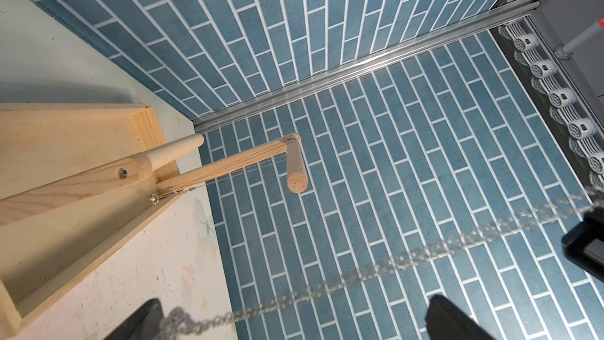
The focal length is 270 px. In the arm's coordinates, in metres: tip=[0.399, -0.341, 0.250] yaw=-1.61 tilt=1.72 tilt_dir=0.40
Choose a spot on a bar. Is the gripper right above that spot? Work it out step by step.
Bar: pixel (297, 165)
Where the gripper would land: below the picture
Error right in the picture: about -0.031 m
Error up in the picture: about 0.153 m
Picture right, in the arm's axes = (cos(yaw), sin(yaw)) = (cos(-1.61), sin(-1.61)) = (-0.039, -0.999)
Picture up, in the arm's axes = (-sin(yaw), cos(yaw)) = (0.999, -0.039)
Move = error right * picture right + error up * picture up = -0.031 * (-0.039, -0.999) + 0.153 * (0.999, -0.039) = (0.154, 0.025) m
Target = tip + move = (0.399, -0.341) + (0.154, 0.025) = (0.553, -0.316) m
Distance to move = sqrt(0.154^2 + 0.025^2) = 0.156 m
Lined up (within 0.02 m)? 0.156 >= 0.02, so no
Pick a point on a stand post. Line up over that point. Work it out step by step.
Stand post: pixel (227, 163)
Where the gripper would land: below the picture
Error right in the picture: about -0.058 m
Error up in the picture: about 0.308 m
Picture right, in the arm's axes = (cos(yaw), sin(yaw)) = (cos(-1.61), sin(-1.61)) = (-0.039, -0.999)
Picture up, in the arm's axes = (-sin(yaw), cos(yaw)) = (0.999, -0.039)
Move = error right * picture right + error up * picture up = -0.058 * (-0.039, -0.999) + 0.308 * (0.999, -0.039) = (0.310, 0.046) m
Target = tip + move = (0.399, -0.341) + (0.310, 0.046) = (0.709, -0.295) m
Distance to move = sqrt(0.310^2 + 0.046^2) = 0.313 m
Lined up before moving (within 0.02 m)? 0.313 >= 0.02, so no
